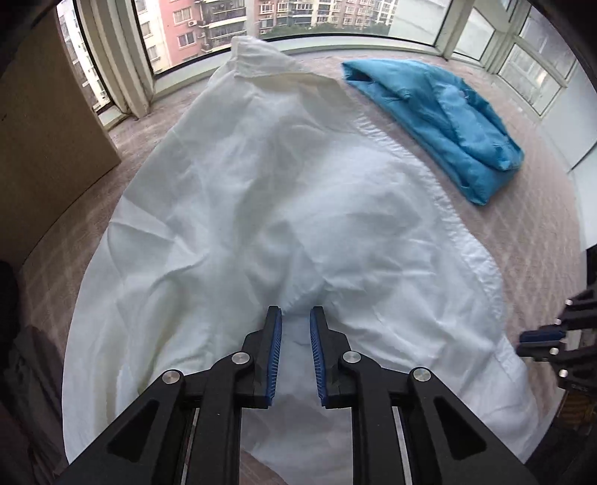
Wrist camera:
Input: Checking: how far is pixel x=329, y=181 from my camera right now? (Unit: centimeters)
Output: Approximately 16 centimeters.
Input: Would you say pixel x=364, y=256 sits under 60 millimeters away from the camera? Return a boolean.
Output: False
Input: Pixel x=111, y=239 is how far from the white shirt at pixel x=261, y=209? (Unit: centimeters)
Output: I get 12 centimeters.
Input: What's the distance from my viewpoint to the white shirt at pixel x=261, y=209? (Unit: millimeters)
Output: Close to 151 millimeters.
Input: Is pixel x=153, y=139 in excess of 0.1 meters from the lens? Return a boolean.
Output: True
